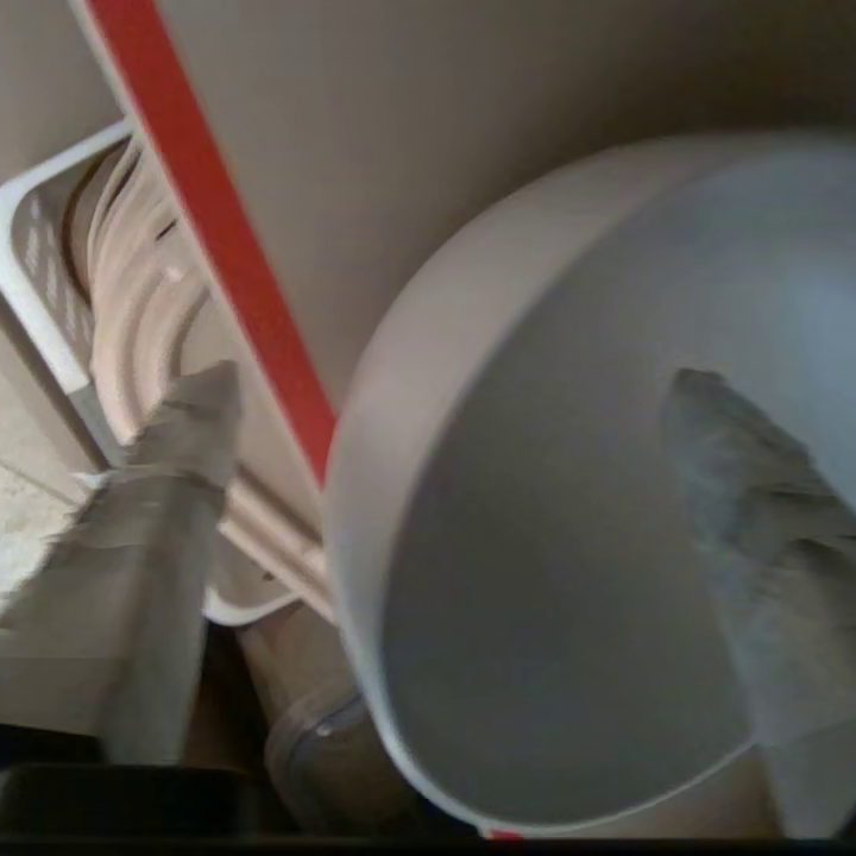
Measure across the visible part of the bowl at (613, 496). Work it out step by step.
Real size ≈ 10.4 cm
Edge pixels: (426, 793), (839, 139)
Size in pixels = sqrt((839 - 426)^2 + (793 - 139)^2) = 773 px
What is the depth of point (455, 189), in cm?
14.4
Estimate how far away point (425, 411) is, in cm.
8.7
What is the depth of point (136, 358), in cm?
24.0
